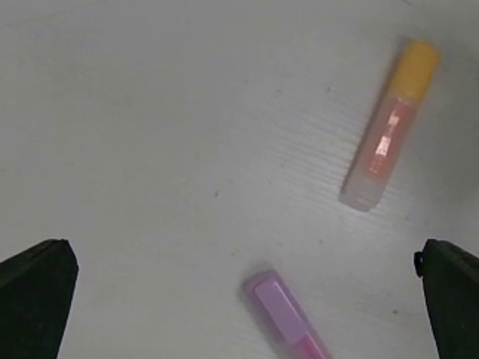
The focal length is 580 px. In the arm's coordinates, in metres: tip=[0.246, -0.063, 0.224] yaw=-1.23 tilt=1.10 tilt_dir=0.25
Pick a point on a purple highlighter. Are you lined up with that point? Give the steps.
Purple highlighter: at (307, 356)
Where the gripper would land if lowered vertically: (207, 284)
Offset right in the picture ≈ 0.060 m
Offset up in the picture ≈ -0.044 m
Picture right, in the arm's axes = (cos(yaw), sin(yaw)) = (cos(-1.23), sin(-1.23)) = (0.334, -0.942)
Picture up, in the arm's axes = (-sin(yaw), cos(yaw)) = (0.942, 0.334)
Move = offset right × picture right + offset up × picture up = 0.060 × (0.334, -0.942) + (-0.044) × (0.942, 0.334) = (-0.021, -0.071) m
New position = tip + move = (0.246, -0.063) + (-0.021, -0.071) = (0.225, -0.134) m
Distance to move = √((-0.021)² + (-0.071)²) = 0.074 m
Lined up (within 0.02 m)? 0.074 ≥ 0.02, so no
